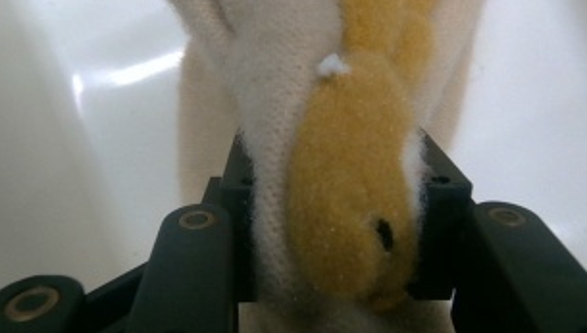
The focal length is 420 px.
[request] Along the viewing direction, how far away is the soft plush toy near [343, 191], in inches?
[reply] Roughly 3.1 in.
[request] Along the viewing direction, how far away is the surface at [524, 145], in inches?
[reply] Roughly 5.9 in.
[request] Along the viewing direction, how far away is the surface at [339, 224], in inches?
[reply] Roughly 3.0 in.
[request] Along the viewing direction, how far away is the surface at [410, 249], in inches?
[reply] Roughly 3.2 in.
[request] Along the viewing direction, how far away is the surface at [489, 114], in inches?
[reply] Roughly 5.9 in.
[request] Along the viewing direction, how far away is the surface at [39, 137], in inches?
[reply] Roughly 5.6 in.
